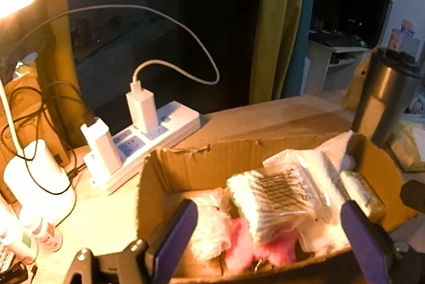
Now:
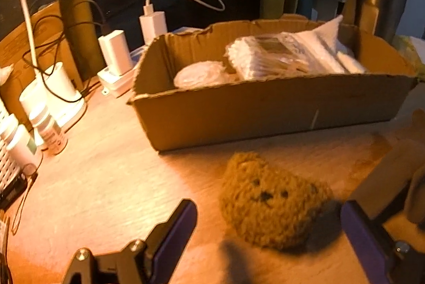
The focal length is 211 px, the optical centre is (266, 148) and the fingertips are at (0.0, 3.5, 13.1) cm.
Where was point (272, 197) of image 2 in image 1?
out of view
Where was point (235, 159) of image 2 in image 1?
out of view
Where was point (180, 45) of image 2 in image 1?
[174, 162]
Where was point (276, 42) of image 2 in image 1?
[281, 183]
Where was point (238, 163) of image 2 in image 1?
out of view
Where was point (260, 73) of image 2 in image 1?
[267, 233]
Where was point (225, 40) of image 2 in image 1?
[223, 160]
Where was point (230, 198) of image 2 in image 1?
out of view
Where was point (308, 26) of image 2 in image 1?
[314, 141]
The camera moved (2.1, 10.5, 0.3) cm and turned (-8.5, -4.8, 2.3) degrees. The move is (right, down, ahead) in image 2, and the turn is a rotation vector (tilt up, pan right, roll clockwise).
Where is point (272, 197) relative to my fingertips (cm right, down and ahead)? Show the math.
In image 1: out of view, so can't triangulate
Depth by eye ≈ 12.0 cm
Right of the camera = (x - centre x) × depth / focal length = (272 - 266) × 12.0 / 211 = 0.3 cm
Down from the camera = (y - centre y) × depth / focal length = (197 - 148) × 12.0 / 211 = 2.8 cm
From the fingertips = (right, down, depth) - fingertips = (0.3, 2.8, 12.0) - (0.0, 3.5, 13.1) = (0.3, -0.7, -1.1) cm
Would closing now pinch that exact spot? yes
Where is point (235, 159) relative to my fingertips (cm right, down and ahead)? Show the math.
In image 1: out of view, so can't triangulate
Depth by eye ≈ 14.5 cm
Right of the camera = (x - centre x) × depth / focal length = (235 - 266) × 14.5 / 211 = -2.1 cm
Down from the camera = (y - centre y) × depth / focal length = (159 - 148) × 14.5 / 211 = 0.8 cm
From the fingertips = (right, down, depth) - fingertips = (-2.1, 0.8, 14.5) - (0.0, 3.5, 13.1) = (-2.1, -2.7, 1.4) cm
Would closing now pinch that exact spot? no
